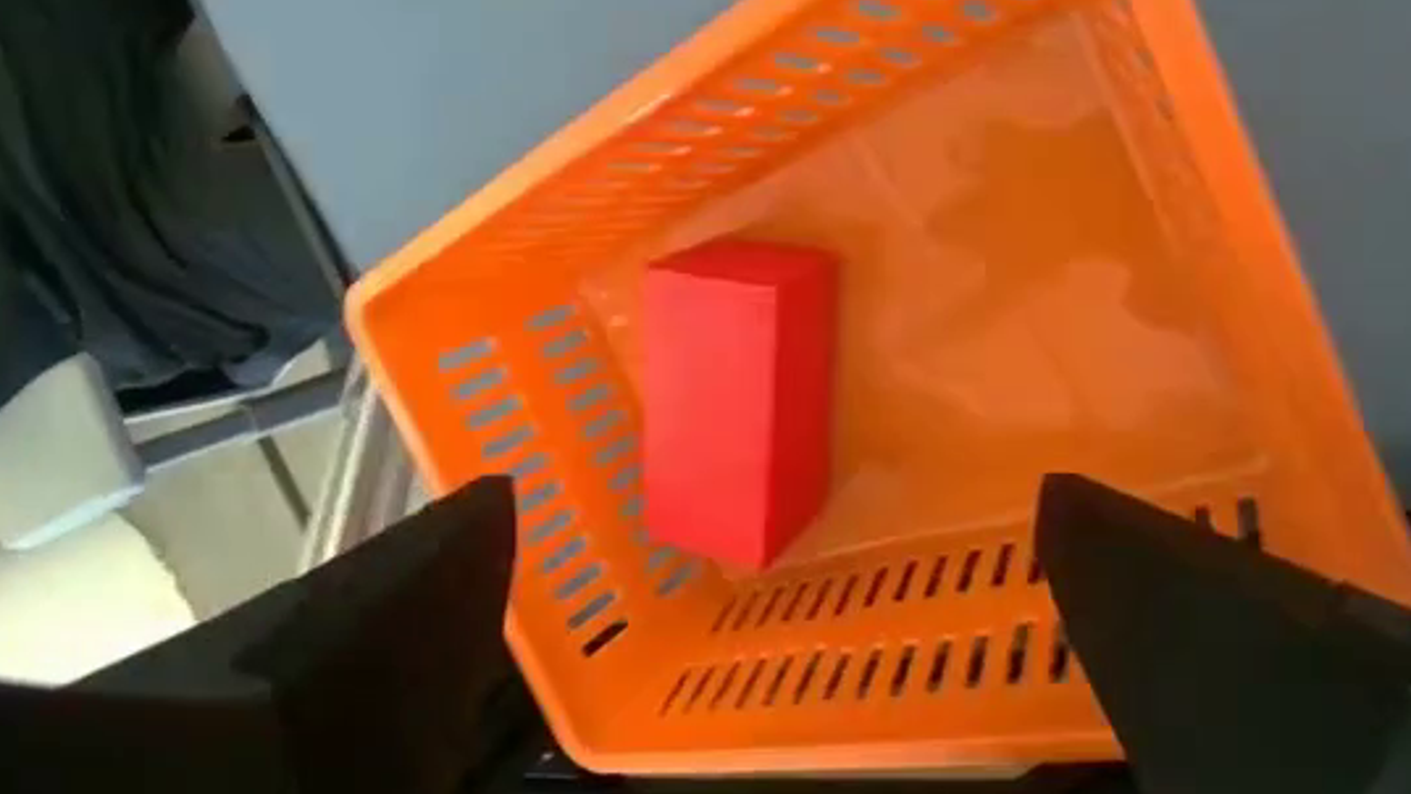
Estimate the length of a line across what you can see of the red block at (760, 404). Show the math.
True size ≈ 4.2 cm
Endpoints: (642, 404), (831, 404)
Size in the image = 831 − 642 = 189 px
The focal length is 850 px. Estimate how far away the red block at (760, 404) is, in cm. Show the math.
Depth = focal length × true size / size in the image = 850 × 4.2 / 189 = 18.9 cm
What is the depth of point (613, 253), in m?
0.207
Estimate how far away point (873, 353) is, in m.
0.183
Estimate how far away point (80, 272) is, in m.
0.599
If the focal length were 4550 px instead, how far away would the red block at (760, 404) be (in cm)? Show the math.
Depth = focal length × true size / size in the image = 4550 × 4.2 / 189 = 101.1 cm
